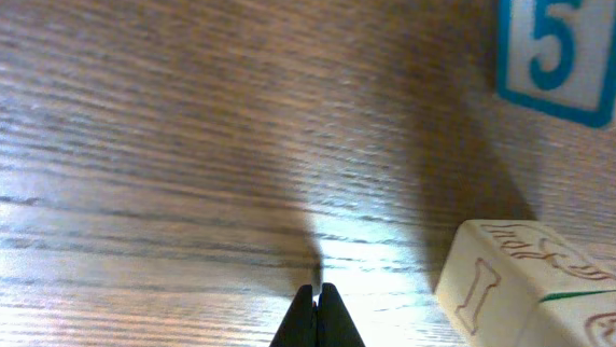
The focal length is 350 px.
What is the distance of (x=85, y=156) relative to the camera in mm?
73

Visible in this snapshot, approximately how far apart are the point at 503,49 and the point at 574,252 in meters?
0.06

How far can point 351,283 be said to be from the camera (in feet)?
0.33

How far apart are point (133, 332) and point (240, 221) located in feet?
0.14

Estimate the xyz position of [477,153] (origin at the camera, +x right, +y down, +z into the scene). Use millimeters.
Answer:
(45, -5, 91)

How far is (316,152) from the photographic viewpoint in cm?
8.2

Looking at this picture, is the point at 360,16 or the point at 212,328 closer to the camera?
the point at 360,16

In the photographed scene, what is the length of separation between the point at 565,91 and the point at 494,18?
24mm

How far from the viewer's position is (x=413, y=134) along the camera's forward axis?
8.5 cm

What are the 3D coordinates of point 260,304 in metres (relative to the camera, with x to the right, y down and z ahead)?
(-0.013, 0.037, 0.098)

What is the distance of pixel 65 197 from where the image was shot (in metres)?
0.08

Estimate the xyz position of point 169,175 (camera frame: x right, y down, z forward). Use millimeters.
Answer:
(-30, 0, 78)

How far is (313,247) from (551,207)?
7.5 centimetres

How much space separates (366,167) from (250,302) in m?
0.05

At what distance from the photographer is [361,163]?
8.6 cm

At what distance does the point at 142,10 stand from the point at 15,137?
3.5cm

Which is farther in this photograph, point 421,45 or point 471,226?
point 471,226

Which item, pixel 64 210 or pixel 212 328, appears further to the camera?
pixel 212 328

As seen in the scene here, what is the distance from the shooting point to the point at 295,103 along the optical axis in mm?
77

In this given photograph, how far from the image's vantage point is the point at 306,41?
0.07 metres

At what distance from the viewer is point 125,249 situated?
0.08 metres
